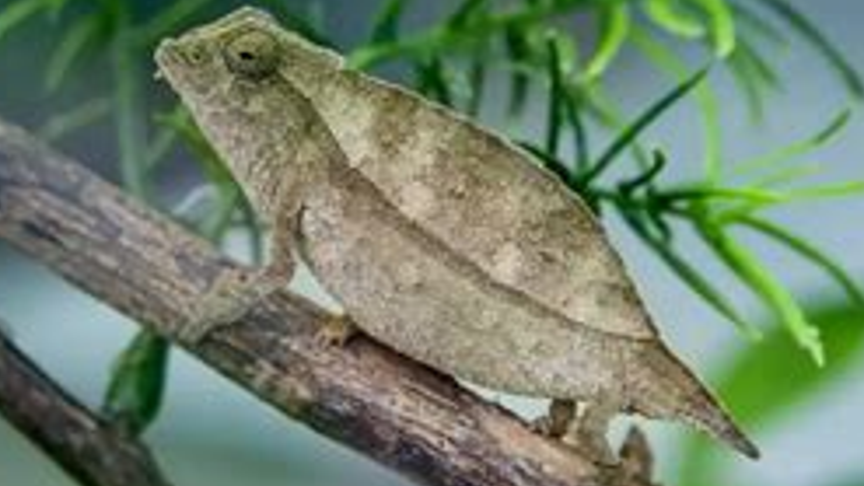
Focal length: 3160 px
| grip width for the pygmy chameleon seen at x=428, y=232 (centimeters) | 2.2 |
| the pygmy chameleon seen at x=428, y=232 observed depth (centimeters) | 30.1 |
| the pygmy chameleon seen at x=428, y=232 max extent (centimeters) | 6.9 |
